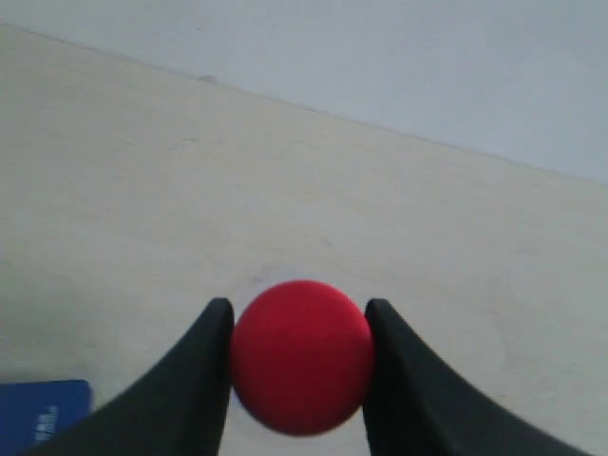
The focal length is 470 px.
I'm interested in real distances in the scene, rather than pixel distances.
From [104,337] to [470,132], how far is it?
0.476 metres

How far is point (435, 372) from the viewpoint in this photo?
0.083 m

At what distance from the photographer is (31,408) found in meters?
0.307

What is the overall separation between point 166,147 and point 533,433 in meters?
0.510

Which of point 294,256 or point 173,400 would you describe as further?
point 294,256

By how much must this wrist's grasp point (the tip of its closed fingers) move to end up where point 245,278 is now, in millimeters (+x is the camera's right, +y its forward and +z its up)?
(-51, 302, -32)

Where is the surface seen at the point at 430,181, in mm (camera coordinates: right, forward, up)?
(157, 575, 33)

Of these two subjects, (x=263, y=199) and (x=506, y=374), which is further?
(x=263, y=199)

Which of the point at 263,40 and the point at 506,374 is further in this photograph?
the point at 263,40

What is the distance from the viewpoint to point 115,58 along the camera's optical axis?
0.622 m

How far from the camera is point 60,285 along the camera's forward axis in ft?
1.262

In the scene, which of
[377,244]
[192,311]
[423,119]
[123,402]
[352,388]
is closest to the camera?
[123,402]

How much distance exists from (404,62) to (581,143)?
0.246 meters

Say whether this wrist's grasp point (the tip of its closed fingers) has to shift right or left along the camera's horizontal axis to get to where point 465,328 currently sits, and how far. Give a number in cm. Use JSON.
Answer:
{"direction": "right", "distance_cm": 14.9}

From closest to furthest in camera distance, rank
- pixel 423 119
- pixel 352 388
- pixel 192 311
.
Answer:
pixel 352 388 < pixel 192 311 < pixel 423 119

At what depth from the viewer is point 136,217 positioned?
45.0 centimetres

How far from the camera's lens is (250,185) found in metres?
0.511

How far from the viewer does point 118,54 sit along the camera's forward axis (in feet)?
1.999

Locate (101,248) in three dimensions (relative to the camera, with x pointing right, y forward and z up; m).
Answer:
(-0.178, 0.417, -0.035)

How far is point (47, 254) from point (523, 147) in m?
0.549

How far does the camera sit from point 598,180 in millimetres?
615

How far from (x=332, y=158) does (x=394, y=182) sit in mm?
80

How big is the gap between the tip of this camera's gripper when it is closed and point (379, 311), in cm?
2.3

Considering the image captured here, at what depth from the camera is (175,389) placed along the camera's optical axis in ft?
0.249

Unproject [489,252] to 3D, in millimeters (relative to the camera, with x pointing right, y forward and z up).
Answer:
(201, 505, -47)

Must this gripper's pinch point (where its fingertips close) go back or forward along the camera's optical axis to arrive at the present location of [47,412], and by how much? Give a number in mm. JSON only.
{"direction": "forward", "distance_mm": 187}

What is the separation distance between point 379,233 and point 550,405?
212 millimetres
